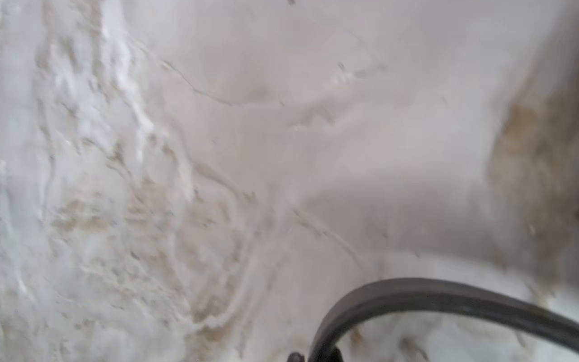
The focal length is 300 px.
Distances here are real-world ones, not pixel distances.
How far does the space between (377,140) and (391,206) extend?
0.076 feet

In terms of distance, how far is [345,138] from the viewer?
11.7 centimetres

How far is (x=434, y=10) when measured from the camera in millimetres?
103

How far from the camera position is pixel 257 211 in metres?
0.136

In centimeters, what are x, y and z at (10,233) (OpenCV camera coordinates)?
(-21.8, 3.9, 24.5)

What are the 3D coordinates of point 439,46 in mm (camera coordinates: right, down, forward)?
(50, -42, 101)

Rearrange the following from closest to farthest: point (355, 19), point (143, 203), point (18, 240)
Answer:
1. point (355, 19)
2. point (143, 203)
3. point (18, 240)

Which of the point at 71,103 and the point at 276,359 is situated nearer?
the point at 276,359

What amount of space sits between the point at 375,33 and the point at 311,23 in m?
0.027

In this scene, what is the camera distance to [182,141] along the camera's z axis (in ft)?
0.517

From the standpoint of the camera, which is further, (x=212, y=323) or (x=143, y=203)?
(x=143, y=203)

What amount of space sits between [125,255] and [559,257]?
19.9 centimetres

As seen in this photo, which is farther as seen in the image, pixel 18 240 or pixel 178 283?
pixel 18 240

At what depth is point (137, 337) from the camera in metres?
0.174

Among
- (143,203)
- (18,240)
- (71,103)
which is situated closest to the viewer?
(143,203)

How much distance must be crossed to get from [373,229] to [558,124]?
63mm

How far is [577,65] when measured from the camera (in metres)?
0.084

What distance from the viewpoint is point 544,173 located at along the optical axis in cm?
8.7

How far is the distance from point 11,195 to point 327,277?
0.861ft

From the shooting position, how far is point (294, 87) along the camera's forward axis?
0.127m

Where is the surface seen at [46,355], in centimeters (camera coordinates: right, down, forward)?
(-17.5, 11.8, 22.0)

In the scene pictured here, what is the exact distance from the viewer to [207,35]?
15.0cm

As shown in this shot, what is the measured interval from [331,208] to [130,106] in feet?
0.426
